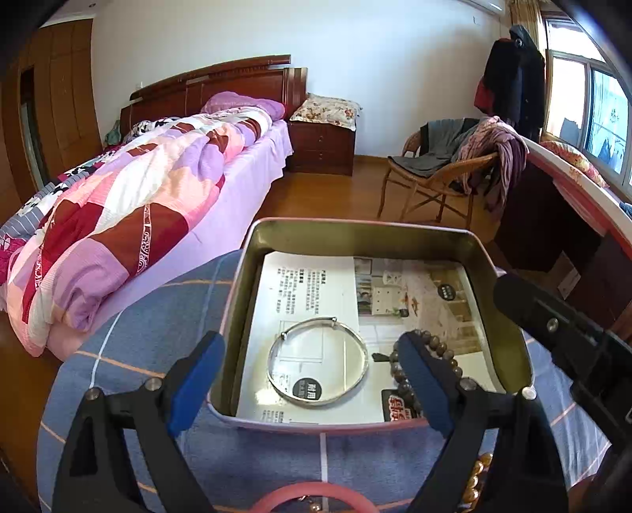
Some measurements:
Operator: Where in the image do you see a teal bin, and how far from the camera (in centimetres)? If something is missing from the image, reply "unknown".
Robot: unknown
Operator: How far away does the point at (x=374, y=65) sit from the point where this was shot, in centimetres?
Robot: about 147 cm
Operator: Estimate the real-world distance between the point at (x=316, y=446) and the point at (x=296, y=255). (Unit: centimetres)
Robot: about 16 cm
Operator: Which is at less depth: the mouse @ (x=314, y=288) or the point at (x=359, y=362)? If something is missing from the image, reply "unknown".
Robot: unknown
Operator: The shallow metal tin @ (x=356, y=233) is how far from the camera, in centimetres? If something is missing from the image, reply "unknown".
Robot: about 20 cm
